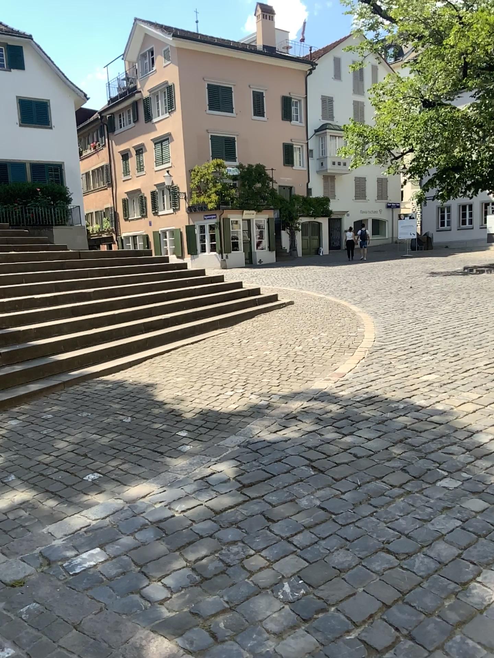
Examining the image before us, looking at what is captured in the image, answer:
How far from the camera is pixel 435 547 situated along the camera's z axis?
8.43 feet

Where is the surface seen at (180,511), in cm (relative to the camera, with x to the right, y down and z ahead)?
(-37, 102, 303)

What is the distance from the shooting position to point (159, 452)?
3910 millimetres

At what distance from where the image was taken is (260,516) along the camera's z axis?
2.93 meters

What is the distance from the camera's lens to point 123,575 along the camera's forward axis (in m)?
2.47

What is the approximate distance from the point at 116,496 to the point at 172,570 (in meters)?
0.90

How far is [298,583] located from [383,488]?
1012 mm

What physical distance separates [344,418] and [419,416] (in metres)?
0.58

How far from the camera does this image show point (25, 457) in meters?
3.87

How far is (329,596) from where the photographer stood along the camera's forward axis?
228 cm

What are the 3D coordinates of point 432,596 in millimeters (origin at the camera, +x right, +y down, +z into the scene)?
(752, 1101, 2246)

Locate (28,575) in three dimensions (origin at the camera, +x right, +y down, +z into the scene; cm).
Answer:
(-100, 113, 250)

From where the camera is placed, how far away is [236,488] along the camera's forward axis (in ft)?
10.8

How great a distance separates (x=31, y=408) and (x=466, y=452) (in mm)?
3579

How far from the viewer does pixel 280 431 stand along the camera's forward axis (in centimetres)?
420

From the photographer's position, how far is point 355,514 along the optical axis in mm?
2910
